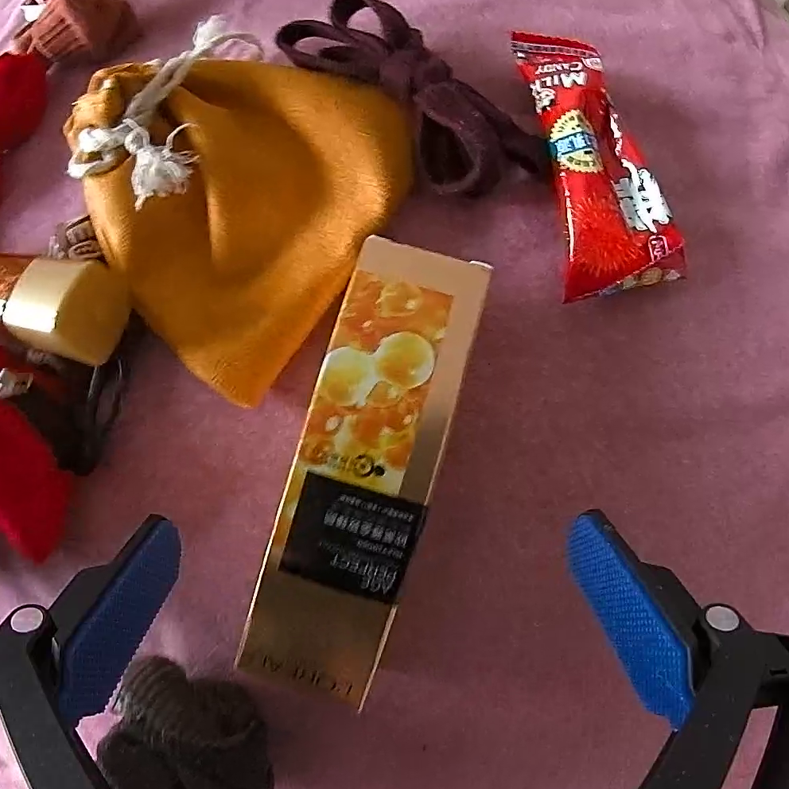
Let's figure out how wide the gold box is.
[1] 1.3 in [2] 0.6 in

1

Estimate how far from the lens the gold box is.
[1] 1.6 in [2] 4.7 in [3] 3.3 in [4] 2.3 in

2

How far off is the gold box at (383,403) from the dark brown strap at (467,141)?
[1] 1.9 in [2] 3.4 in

2

